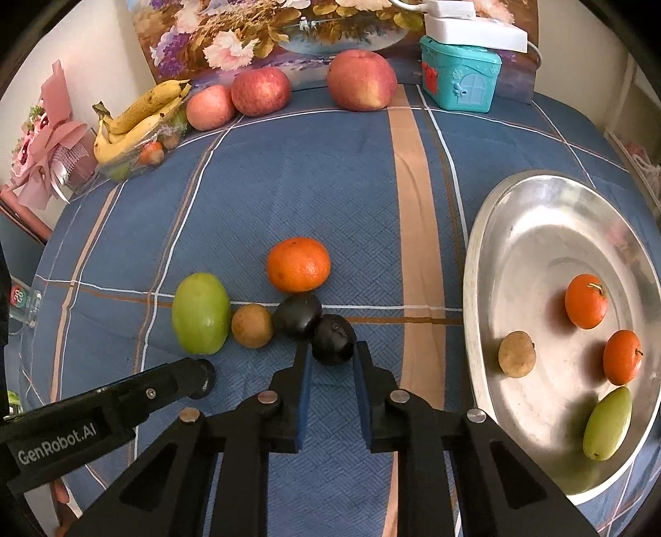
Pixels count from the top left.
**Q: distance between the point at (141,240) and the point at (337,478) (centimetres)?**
27.5 centimeters

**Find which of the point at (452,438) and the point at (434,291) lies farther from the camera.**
The point at (434,291)

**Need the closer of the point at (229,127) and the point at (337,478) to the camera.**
The point at (337,478)

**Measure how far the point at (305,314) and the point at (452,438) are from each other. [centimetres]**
9.2 centimeters

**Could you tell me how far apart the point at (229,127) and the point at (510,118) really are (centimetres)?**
35.3 centimeters

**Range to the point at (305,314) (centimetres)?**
13.1 centimeters

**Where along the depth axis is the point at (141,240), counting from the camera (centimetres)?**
21.2 centimeters

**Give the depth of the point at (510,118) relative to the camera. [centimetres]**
19.8 centimeters

